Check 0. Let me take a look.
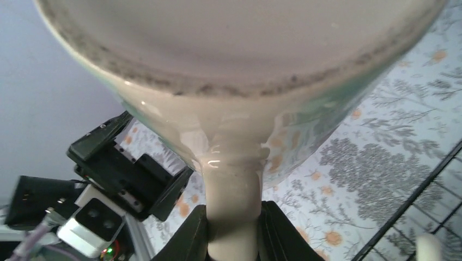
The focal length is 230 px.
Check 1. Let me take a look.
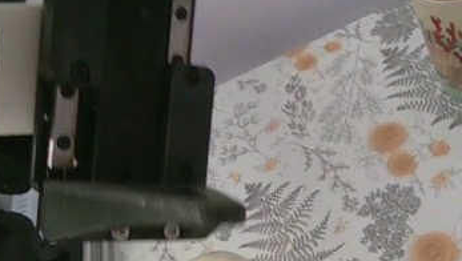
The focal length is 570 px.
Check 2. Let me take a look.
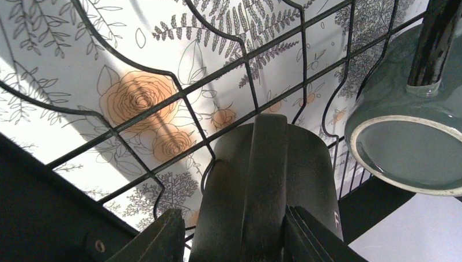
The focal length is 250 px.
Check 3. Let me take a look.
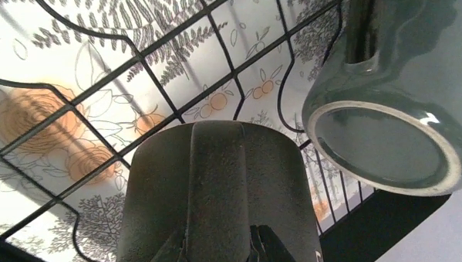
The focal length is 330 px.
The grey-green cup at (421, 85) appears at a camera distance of 0.135 m.
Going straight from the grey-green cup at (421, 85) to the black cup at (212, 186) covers 0.100 m.
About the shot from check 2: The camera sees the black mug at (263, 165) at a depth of 0.097 m.
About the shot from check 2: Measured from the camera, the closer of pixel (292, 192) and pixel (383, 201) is pixel (292, 192).
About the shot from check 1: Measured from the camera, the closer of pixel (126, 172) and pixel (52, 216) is pixel (52, 216).
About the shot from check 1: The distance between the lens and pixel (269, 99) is 0.719 m.
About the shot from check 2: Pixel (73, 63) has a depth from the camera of 0.109 m.
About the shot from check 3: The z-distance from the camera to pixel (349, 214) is 0.350 m.
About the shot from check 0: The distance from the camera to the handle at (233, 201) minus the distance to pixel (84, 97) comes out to -0.620 m.
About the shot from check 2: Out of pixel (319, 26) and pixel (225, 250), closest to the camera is pixel (225, 250).
